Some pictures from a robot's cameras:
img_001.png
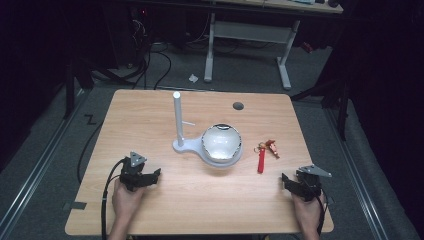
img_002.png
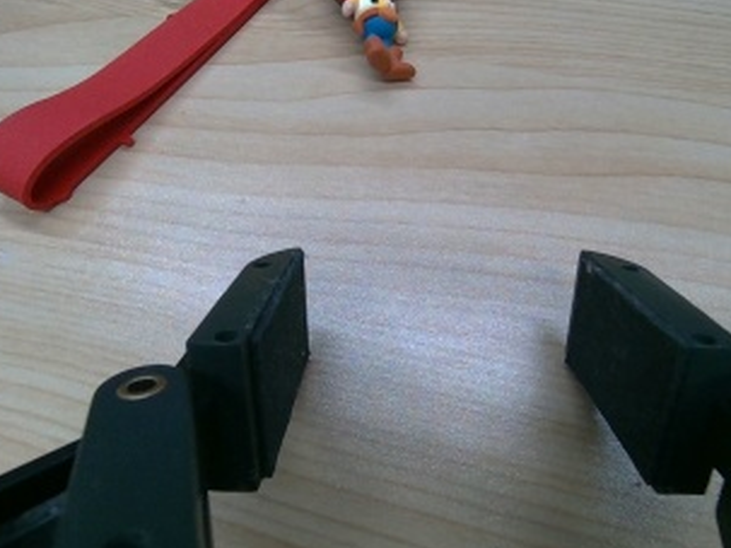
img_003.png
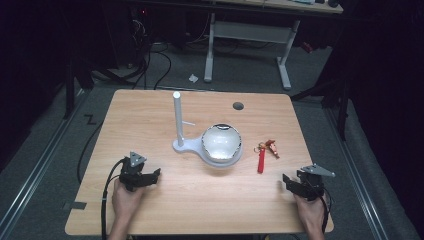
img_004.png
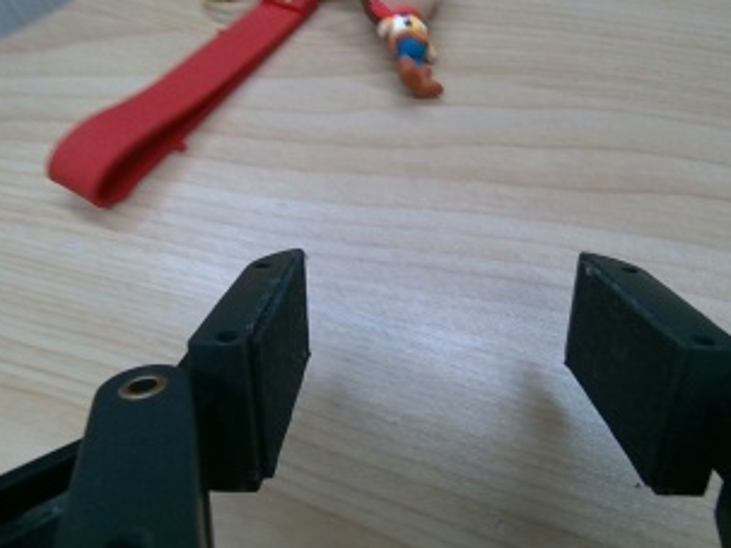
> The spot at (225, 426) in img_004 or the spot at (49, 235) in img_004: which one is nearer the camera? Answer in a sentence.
The spot at (225, 426) in img_004 is nearer the lens.
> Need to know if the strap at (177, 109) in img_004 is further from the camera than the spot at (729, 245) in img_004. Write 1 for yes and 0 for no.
1
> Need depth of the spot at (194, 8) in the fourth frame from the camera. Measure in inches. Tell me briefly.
Looks like 7.4 in.
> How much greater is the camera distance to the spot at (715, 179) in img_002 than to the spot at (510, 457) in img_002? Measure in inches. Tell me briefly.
1.1 in.
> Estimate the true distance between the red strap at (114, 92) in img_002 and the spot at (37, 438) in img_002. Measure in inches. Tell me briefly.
About 3.4 in apart.
